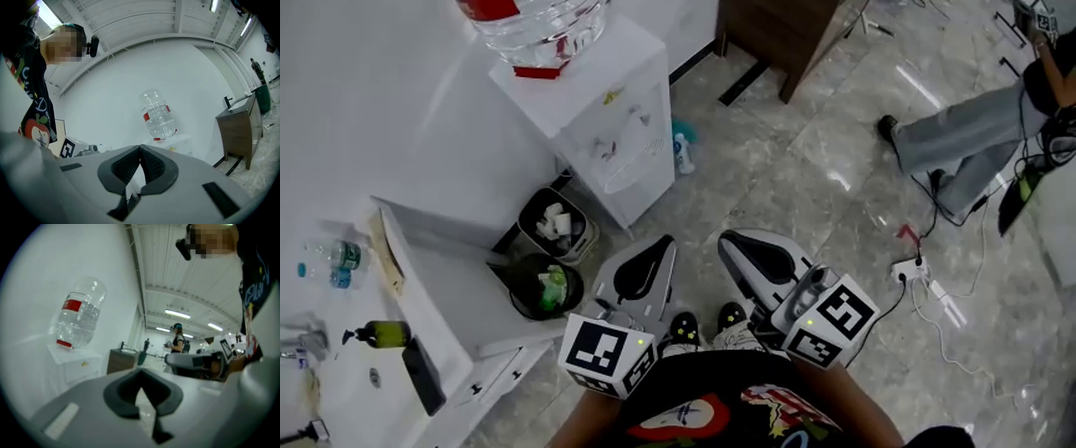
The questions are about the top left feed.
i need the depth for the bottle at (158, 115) It's roughly 0.500 m from the lens.
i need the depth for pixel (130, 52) It's roughly 1.161 m from the lens.
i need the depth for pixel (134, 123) It's roughly 0.812 m from the lens.
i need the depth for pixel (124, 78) It's roughly 0.997 m from the lens.
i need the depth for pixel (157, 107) It's roughly 0.517 m from the lens.
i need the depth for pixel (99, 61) It's roughly 1.253 m from the lens.
